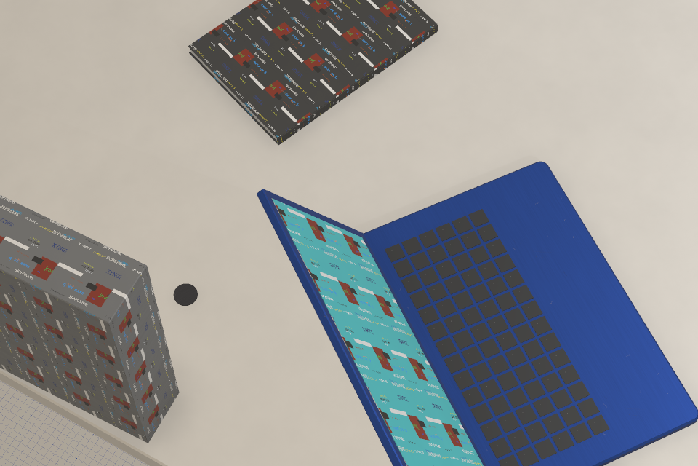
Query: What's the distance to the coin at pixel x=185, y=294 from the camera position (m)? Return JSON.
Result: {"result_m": 1.50}
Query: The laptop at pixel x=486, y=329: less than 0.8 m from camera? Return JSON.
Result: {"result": false}
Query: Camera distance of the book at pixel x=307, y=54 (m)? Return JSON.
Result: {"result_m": 1.63}
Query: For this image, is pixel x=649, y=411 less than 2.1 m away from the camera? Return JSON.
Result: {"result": true}
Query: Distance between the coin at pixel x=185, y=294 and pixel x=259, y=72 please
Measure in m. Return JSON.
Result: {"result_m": 0.27}
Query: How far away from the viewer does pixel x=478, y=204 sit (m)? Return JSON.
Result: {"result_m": 1.54}
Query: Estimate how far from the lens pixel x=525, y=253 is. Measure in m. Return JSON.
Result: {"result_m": 1.52}
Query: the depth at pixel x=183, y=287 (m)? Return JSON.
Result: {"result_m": 1.51}
